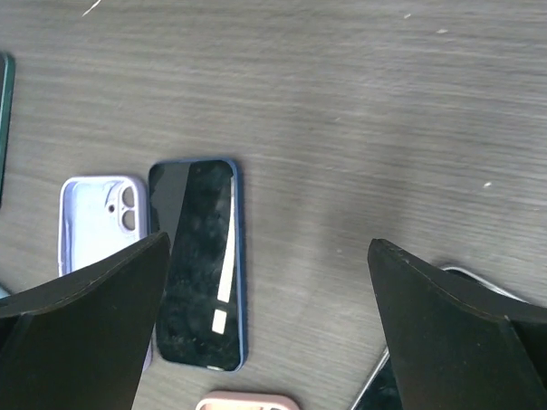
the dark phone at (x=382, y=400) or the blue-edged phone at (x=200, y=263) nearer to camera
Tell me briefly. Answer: It's the dark phone.
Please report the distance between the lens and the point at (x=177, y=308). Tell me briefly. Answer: That's 25 centimeters.
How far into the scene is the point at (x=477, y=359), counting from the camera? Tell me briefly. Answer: 7 centimeters or so.
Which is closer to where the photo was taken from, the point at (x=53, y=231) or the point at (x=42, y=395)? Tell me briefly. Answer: The closer one is the point at (x=42, y=395).
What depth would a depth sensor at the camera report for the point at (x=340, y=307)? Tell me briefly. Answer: That's 22 centimeters.
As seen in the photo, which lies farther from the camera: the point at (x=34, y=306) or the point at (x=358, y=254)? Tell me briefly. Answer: The point at (x=358, y=254) is the farther one.
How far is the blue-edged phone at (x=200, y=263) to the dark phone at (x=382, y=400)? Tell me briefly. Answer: I'd say 14 centimeters.
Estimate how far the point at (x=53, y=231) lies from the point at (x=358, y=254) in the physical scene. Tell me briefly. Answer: It comes to 25 centimeters.
